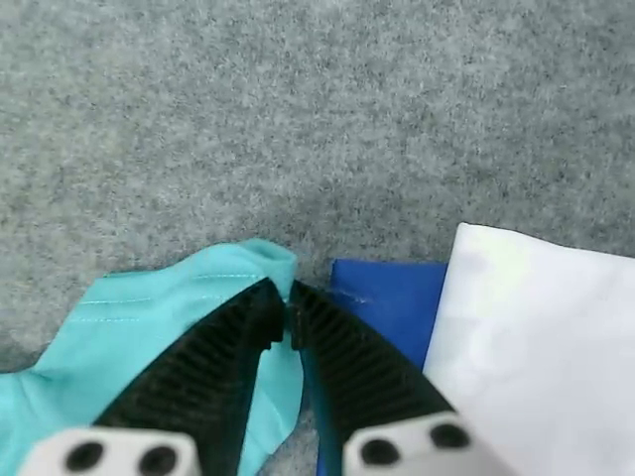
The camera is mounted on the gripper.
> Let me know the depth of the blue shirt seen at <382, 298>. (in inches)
6.6
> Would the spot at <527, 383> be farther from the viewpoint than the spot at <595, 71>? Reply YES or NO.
NO
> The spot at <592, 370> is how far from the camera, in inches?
6.2
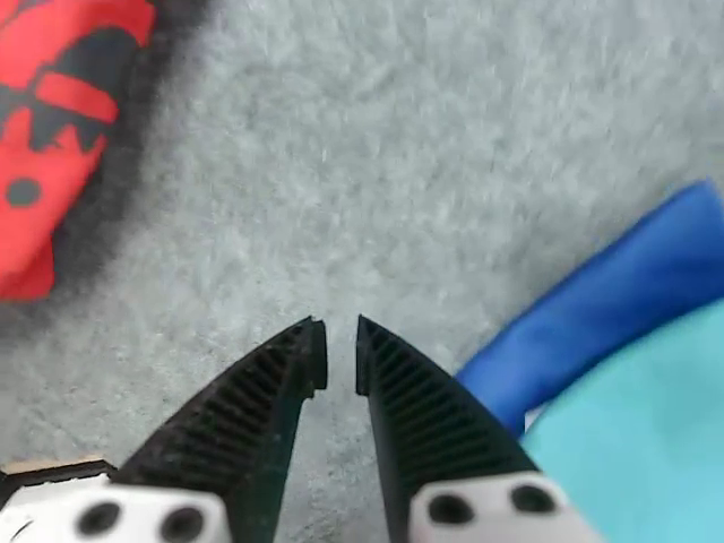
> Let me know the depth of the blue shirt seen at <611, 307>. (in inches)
8.7
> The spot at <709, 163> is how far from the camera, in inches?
8.3
